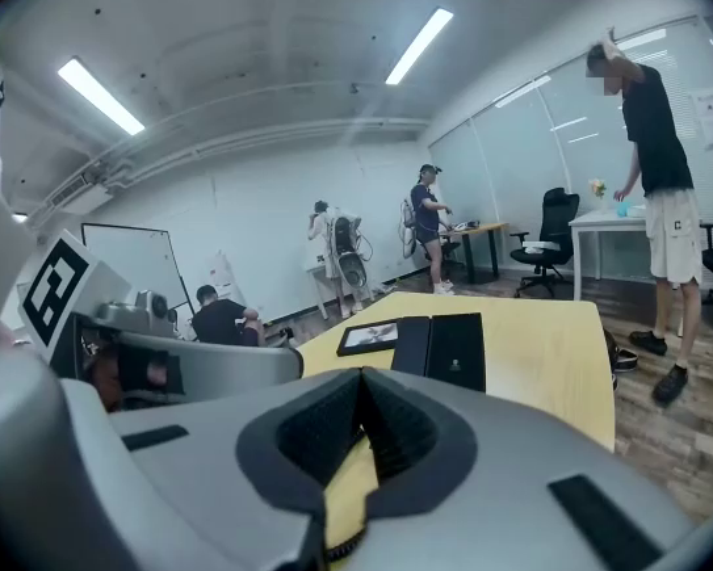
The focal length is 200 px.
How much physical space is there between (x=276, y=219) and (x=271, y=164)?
0.923 meters

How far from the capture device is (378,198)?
10.693ft

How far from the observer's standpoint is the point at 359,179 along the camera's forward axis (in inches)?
123.33

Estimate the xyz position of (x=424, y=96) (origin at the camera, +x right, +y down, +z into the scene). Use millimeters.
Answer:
(1157, -3225, 2452)

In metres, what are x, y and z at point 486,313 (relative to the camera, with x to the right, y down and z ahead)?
(0.311, 0.070, 0.424)

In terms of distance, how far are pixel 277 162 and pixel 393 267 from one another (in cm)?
262.8

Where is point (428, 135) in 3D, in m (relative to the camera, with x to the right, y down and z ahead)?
(1.352, -2.805, 3.023)

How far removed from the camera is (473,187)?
2.624 m

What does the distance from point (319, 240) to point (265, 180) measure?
1295mm

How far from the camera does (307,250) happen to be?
3.040 meters

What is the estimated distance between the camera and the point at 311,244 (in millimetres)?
3045

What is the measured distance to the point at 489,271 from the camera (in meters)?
2.662

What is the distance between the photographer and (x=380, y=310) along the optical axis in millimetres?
627

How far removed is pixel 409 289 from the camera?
2.978 m

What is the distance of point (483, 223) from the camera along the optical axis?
8.823 ft

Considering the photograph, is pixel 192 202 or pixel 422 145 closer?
pixel 192 202

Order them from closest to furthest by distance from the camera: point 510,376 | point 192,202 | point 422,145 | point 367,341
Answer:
point 510,376 < point 367,341 < point 192,202 < point 422,145

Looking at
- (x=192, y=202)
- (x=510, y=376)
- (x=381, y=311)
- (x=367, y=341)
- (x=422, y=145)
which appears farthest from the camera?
(x=422, y=145)

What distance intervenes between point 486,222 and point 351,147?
2.595 m

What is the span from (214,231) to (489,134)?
166.59 inches

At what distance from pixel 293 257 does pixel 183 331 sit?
1972 mm

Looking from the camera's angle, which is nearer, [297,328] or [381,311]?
[381,311]

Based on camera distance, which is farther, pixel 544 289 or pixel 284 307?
pixel 284 307
